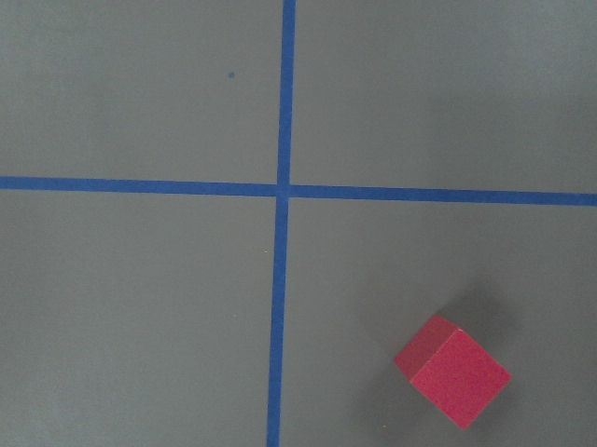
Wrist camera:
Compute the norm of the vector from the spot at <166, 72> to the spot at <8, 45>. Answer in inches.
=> 4.9
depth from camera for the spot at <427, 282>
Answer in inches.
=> 13.4
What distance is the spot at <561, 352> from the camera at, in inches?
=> 13.4
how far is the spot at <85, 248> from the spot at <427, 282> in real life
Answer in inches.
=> 10.5
